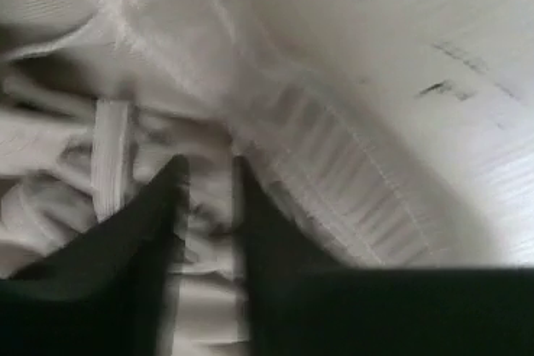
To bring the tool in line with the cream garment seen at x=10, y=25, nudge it left.
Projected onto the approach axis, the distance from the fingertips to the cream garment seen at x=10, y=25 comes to 2.3 cm.
